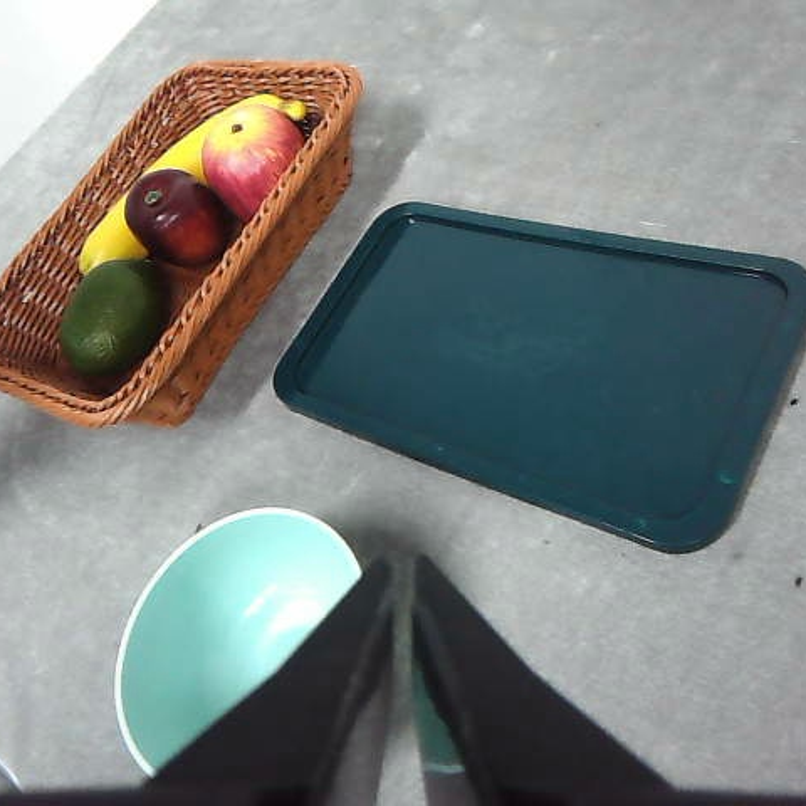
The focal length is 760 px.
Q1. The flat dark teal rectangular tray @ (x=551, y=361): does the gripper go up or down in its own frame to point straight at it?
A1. down

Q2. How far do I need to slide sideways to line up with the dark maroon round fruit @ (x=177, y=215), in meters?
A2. left by 0.143 m

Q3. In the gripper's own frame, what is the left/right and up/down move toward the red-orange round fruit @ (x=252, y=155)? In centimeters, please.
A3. left by 9.2 cm / up by 4.3 cm

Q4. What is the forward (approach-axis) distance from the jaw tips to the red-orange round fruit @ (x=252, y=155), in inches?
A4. ~15.8 in

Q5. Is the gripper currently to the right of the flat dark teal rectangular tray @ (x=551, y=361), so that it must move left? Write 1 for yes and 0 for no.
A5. 0

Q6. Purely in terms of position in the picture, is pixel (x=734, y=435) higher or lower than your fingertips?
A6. higher

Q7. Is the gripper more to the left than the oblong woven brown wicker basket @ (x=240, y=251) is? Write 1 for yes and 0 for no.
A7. 0

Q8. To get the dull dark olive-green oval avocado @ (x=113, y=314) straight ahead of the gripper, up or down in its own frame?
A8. down

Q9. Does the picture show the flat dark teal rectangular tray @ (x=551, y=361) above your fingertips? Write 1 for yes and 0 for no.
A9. 1

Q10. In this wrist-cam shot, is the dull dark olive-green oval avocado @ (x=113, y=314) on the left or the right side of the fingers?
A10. left

